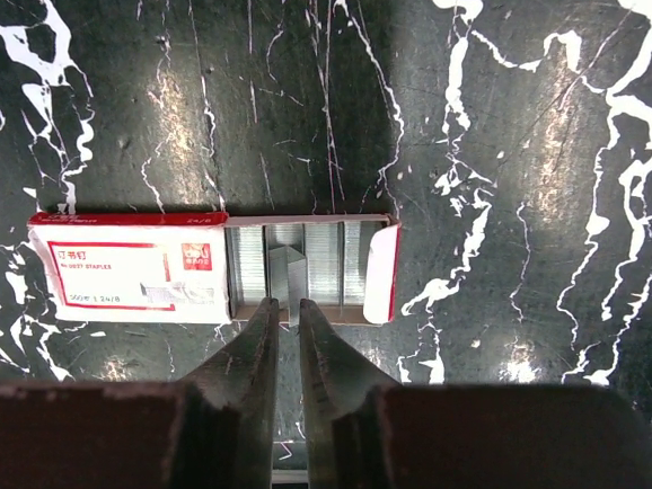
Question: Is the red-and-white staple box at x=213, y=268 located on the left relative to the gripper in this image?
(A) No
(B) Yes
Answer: B

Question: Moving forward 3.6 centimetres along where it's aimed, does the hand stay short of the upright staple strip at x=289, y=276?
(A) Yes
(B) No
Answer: B

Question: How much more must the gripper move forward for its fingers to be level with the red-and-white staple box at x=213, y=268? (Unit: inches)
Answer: 0.6 inches

